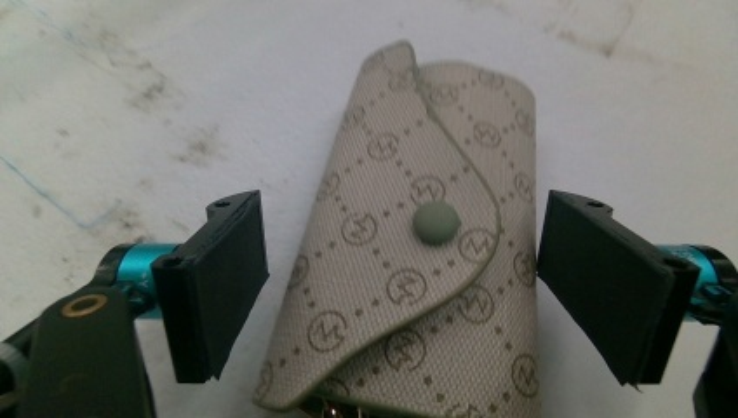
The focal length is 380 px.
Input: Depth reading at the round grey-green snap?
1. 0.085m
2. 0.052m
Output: 1
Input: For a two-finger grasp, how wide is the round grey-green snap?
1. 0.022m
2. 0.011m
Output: 2
